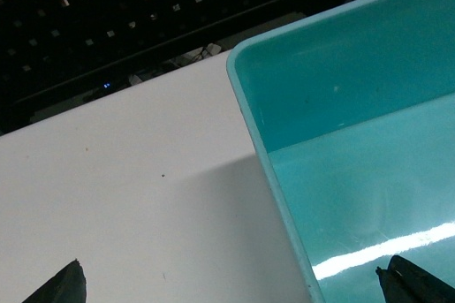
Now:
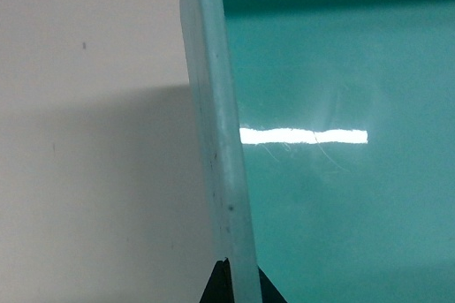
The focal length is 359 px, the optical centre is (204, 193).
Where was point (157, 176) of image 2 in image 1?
[246, 283]
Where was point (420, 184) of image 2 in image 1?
out of view
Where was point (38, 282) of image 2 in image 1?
out of view
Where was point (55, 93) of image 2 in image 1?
[137, 234]
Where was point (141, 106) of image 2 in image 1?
[212, 223]
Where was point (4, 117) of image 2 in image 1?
[104, 268]
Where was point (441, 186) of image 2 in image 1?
out of view
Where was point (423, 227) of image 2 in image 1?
out of view
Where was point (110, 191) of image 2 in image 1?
out of view
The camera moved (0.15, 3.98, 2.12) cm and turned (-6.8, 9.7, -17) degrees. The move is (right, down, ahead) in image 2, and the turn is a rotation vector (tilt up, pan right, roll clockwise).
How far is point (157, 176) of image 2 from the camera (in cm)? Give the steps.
In image 1: (246, 283)
Lens distortion: small
With the camera's turn undone = (246, 283) rotated by (6.8, -9.7, 17) degrees = (164, 239)
Parallax in y = 239 - 176 = 63 px
Pixels from centre = 239 - 193 = 46 px
Depth = (focal length * move down - pixels from centre * move ahead) / parallax = (359 * 3.98 - 46 * 2.12) / 63 = (1428.82 - 97.52) / 63 = 1331.3 / 63 = 21.1 cm
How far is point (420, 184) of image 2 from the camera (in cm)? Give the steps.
In image 1: out of view, so can't triangulate
Estimated depth ~ 16.6 cm
